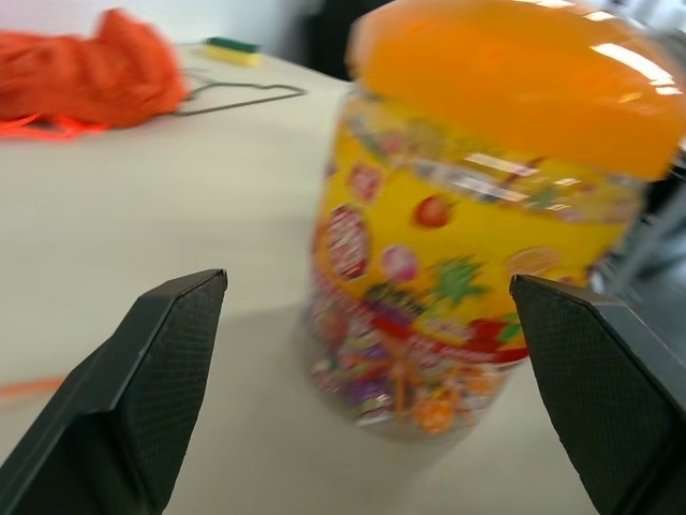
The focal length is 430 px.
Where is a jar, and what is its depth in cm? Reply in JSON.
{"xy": [472, 247], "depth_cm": 14.0}
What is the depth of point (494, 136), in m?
0.121
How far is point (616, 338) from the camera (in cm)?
6.6
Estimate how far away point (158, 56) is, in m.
0.500
